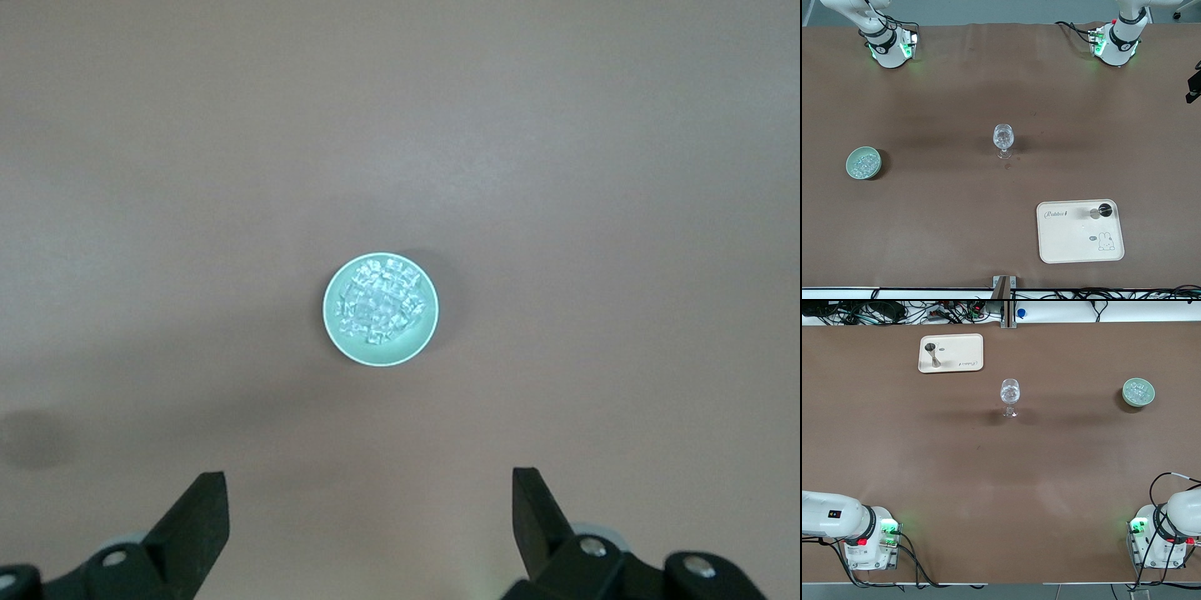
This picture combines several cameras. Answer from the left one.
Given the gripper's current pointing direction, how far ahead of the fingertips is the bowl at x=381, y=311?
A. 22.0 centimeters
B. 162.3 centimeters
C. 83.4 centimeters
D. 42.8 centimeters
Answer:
D. 42.8 centimeters
